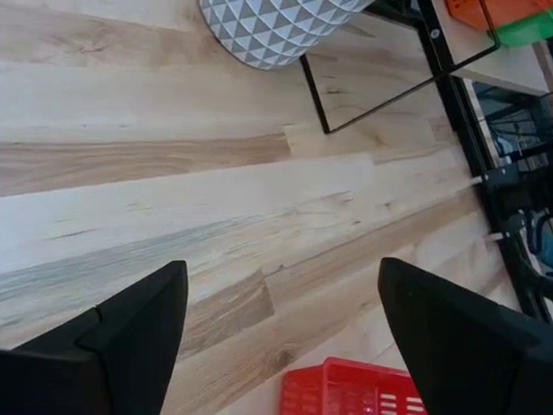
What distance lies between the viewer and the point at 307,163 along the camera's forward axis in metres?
0.403

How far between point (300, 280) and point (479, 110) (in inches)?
25.55

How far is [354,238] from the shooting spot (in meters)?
0.425

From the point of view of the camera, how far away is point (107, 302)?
0.246 ft

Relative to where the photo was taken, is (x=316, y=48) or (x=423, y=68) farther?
(x=423, y=68)

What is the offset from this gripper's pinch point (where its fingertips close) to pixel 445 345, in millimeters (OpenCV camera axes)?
(32, 8, -32)

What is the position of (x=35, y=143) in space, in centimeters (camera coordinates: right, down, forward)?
(-15.2, -4.0, 22.3)

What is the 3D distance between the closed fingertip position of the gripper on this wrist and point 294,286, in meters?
0.239

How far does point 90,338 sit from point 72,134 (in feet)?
0.728

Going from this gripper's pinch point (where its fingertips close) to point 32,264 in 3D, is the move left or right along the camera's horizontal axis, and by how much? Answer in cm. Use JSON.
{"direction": "left", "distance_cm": 14.4}

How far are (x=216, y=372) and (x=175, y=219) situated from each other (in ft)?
0.383

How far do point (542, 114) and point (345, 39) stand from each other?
74.70 inches

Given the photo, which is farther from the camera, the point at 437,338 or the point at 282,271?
the point at 282,271

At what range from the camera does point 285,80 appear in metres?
0.414

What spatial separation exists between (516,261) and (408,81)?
0.386 metres

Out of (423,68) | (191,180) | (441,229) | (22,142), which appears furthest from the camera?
(423,68)

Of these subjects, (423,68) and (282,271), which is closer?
(282,271)

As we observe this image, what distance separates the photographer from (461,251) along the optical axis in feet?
1.988

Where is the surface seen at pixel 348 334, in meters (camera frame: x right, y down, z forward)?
(0.071, 0.127, 0.376)

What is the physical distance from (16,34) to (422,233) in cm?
50.3

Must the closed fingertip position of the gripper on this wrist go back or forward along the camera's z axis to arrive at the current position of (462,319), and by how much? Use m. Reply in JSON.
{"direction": "back", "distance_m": 0.038}

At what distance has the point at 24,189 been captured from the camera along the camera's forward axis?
21.3 cm

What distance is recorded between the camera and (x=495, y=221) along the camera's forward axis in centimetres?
71.8

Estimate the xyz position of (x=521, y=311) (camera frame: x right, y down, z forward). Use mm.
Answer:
(449, 192, 714)

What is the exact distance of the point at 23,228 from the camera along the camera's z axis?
20.7cm

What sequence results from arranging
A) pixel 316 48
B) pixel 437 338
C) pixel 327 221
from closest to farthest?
pixel 437 338 → pixel 327 221 → pixel 316 48

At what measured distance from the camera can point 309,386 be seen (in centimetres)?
27.3
